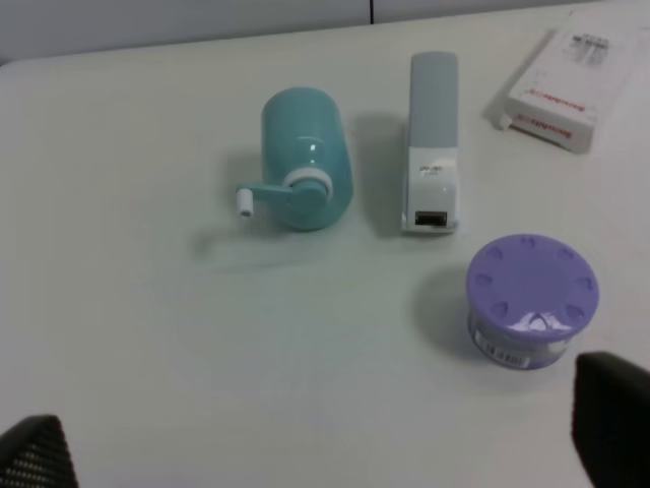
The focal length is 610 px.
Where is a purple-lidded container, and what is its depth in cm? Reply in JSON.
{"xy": [533, 299], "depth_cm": 36.9}
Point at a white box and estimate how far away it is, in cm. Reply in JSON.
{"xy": [564, 85], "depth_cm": 52.4}
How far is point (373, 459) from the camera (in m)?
0.373
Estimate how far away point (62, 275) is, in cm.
47.5
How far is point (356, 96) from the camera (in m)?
0.581
